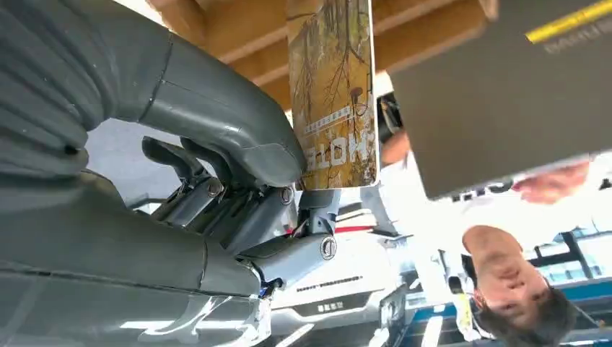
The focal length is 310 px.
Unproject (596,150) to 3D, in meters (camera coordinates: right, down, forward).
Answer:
(0.233, -0.021, 0.249)

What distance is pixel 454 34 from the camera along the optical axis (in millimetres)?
227

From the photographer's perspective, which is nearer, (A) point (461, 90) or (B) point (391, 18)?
(B) point (391, 18)

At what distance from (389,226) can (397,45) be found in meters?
3.303

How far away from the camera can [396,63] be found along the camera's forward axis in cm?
24.1

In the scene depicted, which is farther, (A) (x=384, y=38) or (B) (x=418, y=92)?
(B) (x=418, y=92)

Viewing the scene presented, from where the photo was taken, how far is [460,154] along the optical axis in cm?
30.3

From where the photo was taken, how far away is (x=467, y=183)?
0.290 m

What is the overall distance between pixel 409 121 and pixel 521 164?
11.3 cm

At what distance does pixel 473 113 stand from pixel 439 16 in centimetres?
11.8

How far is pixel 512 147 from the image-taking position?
0.923 ft

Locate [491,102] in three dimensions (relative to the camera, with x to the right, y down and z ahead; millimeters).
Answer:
(183, -73, 307)

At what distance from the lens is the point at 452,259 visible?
171.8cm

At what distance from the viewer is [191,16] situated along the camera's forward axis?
22.5cm

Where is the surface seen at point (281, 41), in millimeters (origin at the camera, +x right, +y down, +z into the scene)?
(-19, -106, 245)

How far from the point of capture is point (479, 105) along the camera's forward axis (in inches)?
12.25

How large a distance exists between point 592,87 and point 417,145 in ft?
0.497

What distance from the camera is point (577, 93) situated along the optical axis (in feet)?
0.896

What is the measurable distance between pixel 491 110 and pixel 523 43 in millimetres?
84
